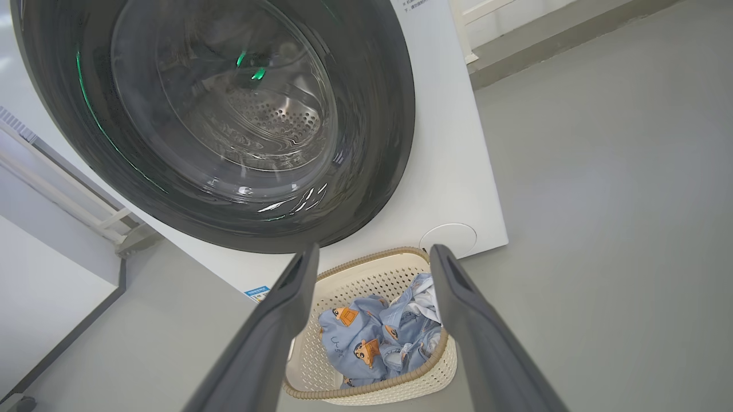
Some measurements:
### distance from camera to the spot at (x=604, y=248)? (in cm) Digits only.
46

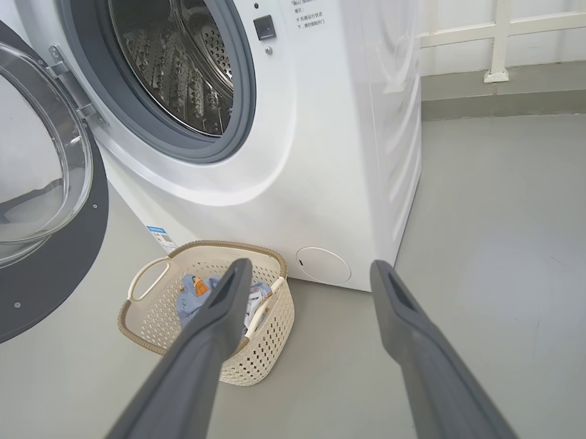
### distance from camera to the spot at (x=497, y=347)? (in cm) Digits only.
43

